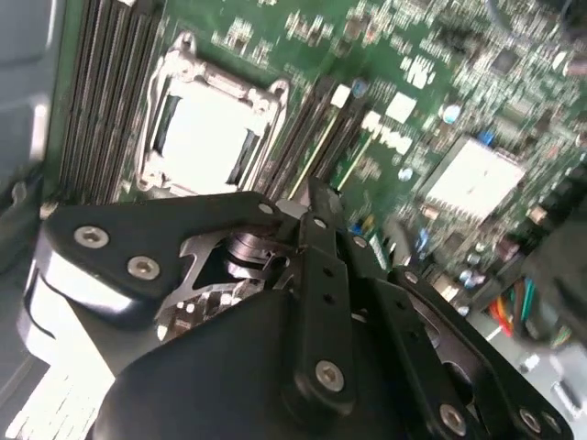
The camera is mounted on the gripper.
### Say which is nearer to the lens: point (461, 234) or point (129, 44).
point (129, 44)

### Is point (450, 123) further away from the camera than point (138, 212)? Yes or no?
yes

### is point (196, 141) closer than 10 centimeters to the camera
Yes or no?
no

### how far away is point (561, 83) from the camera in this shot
approx. 20 centimeters

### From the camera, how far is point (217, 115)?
approx. 21 centimeters

